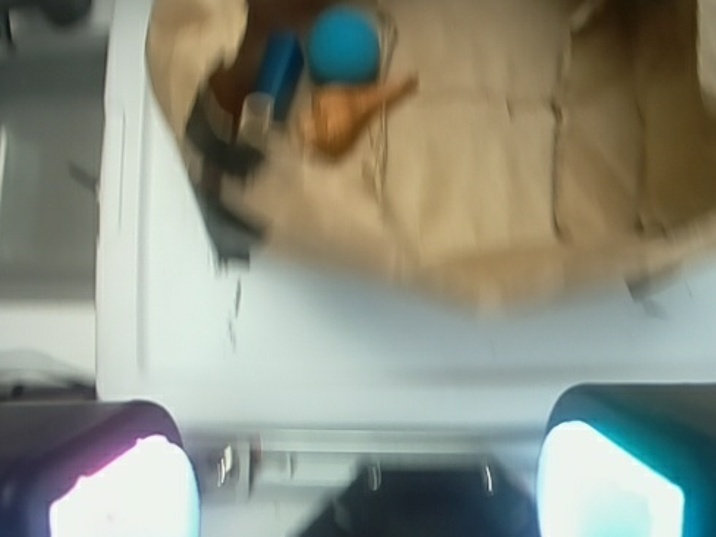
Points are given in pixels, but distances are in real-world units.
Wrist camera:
The Euclidean distance from the point at x=228, y=324 to the point at x=115, y=288 measures 0.074 m.
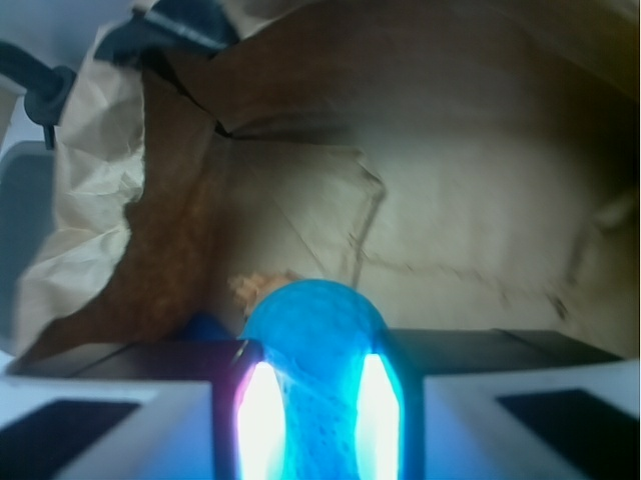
The Euclidean distance from the point at x=364, y=233 to the point at x=216, y=309 measures 0.095 m.
